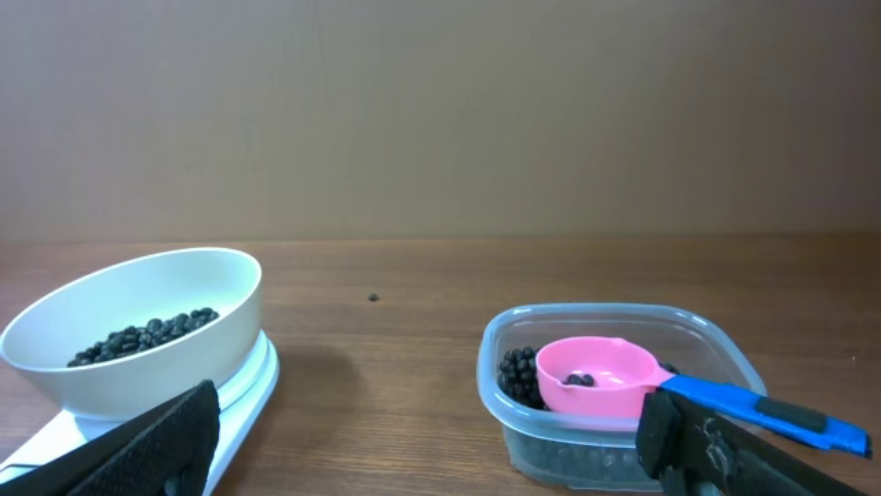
lateral move to align with the pink scoop: 12.5 cm right
TCP lateral offset to the white bowl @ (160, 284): 25.0 cm left
